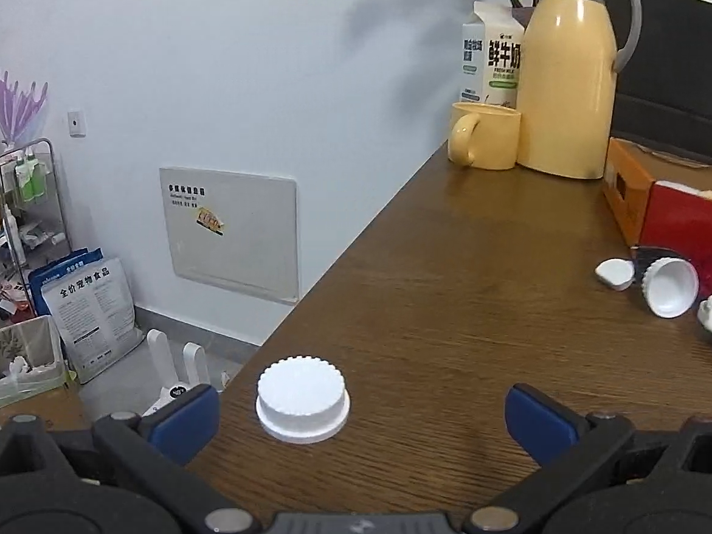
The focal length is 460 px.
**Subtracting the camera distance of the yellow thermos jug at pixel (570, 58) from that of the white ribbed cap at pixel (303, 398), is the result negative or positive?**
negative

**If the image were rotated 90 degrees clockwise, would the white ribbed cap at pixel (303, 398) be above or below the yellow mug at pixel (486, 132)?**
above

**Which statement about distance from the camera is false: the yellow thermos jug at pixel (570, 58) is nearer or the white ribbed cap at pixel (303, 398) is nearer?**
the yellow thermos jug is nearer

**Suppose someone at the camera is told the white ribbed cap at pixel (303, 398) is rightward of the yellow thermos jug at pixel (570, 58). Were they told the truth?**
no

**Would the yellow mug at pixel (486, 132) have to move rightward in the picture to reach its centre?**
no

